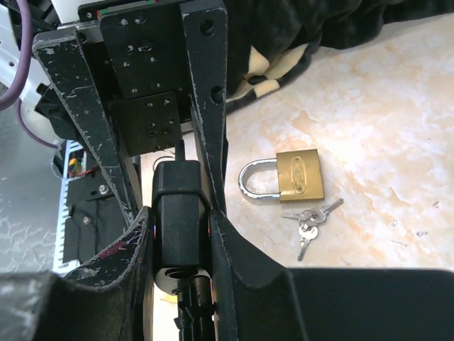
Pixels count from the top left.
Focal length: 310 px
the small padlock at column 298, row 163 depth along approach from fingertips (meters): 0.170
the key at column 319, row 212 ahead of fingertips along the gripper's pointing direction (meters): 0.111
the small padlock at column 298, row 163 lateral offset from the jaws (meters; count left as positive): -0.128
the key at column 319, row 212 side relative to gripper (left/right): right
